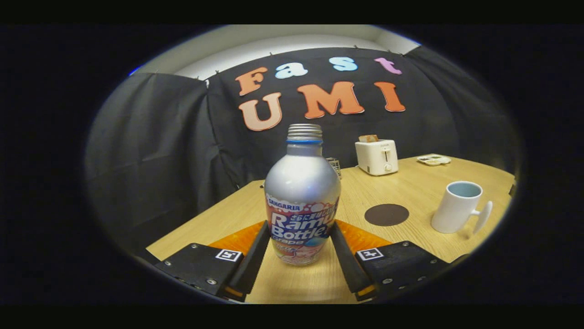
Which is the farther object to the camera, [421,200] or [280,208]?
[421,200]

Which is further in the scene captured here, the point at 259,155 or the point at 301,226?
the point at 259,155

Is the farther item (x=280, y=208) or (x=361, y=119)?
(x=361, y=119)

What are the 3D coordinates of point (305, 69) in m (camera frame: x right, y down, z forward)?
(0.069, -0.821, 0.822)

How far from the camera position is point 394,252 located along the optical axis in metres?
0.064

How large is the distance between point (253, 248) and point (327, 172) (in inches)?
3.34

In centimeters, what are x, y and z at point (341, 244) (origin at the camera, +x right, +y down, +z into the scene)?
(3.5, 6.4, 9.7)

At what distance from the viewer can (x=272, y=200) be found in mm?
111

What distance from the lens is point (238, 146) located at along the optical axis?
3.696 feet

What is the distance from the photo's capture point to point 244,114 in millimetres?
1028

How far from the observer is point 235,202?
0.612m

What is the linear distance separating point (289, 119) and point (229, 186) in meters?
0.772

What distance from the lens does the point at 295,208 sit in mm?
103

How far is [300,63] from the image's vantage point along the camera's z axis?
0.815 meters

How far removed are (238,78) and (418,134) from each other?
145.6 cm

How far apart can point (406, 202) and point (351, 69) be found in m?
1.005

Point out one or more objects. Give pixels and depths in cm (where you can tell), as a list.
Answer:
- white cup (456,208)
- silver aluminium bottle (302,191): 10.0 cm
- round dark brown coaster (386,214): 27.7 cm
- white toaster (377,157): 53.3 cm
- small white dish (434,160)
- wooden table (292,283)

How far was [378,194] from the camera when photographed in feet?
1.287
